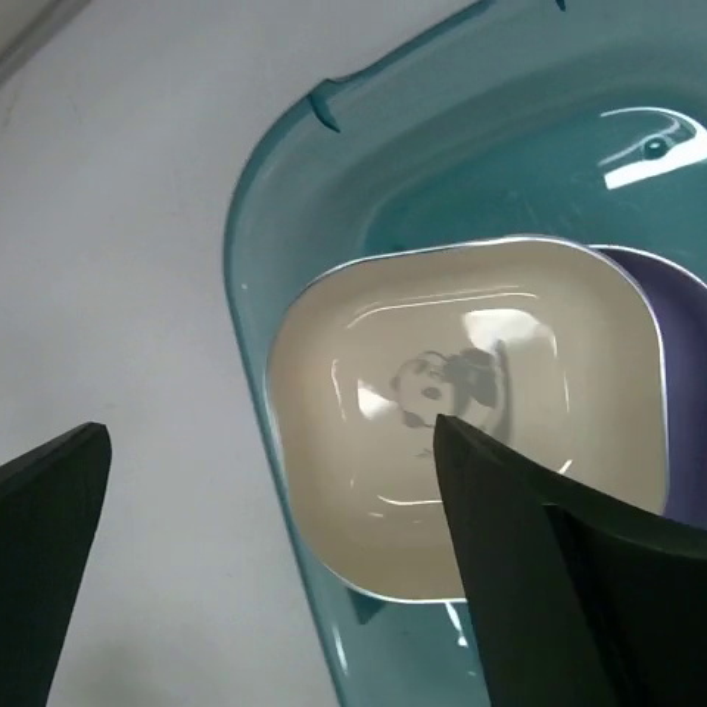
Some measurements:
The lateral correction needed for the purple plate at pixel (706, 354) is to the right.
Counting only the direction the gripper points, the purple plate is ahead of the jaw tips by 0.050 m.
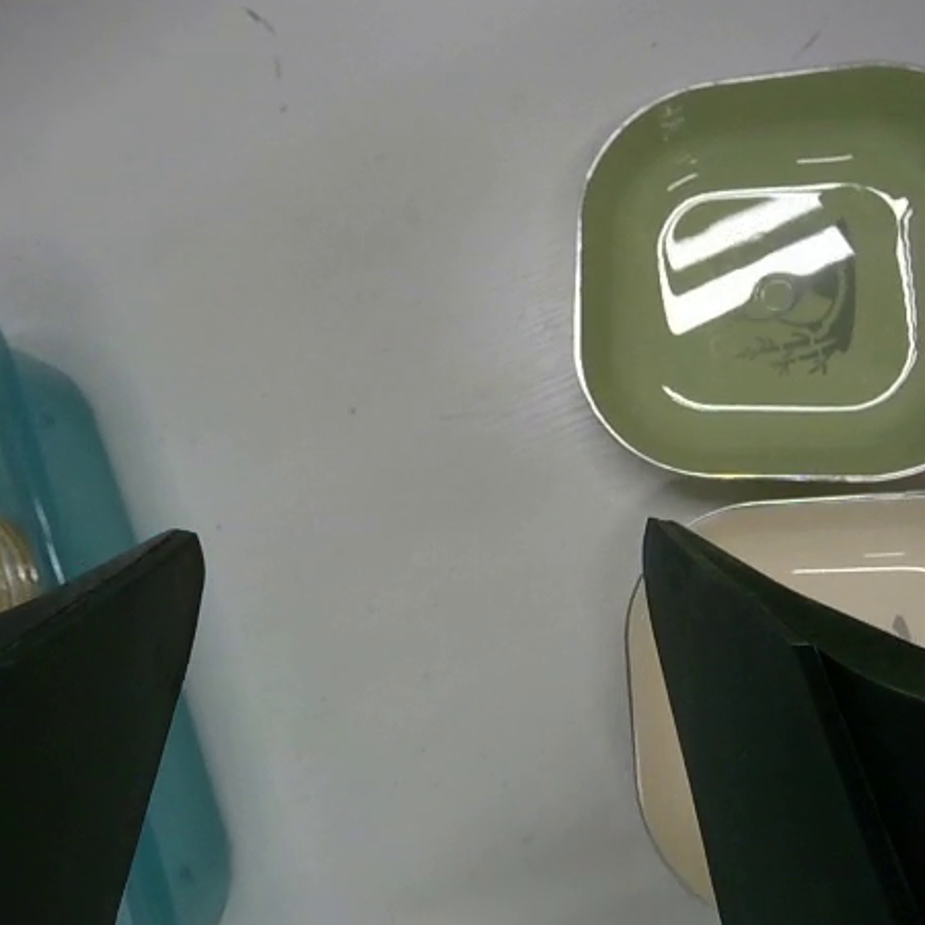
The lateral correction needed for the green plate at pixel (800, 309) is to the right.
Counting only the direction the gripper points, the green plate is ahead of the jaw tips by 0.151 m.
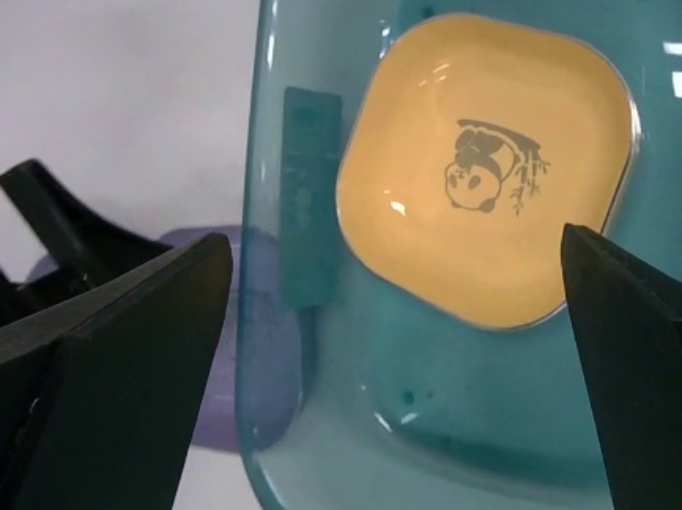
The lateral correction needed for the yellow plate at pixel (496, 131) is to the right.
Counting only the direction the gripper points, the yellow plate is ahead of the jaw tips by 0.147 m.
